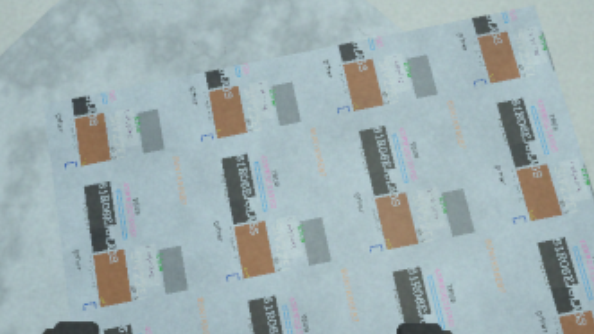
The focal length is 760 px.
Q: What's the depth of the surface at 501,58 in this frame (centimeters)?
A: 45 centimeters
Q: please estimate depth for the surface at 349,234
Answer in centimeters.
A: 43 centimeters
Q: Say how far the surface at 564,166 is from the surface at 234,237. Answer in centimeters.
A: 19 centimeters
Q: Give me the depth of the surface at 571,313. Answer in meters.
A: 0.42 meters
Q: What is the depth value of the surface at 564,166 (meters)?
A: 0.44 meters
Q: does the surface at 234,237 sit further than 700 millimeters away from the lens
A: no
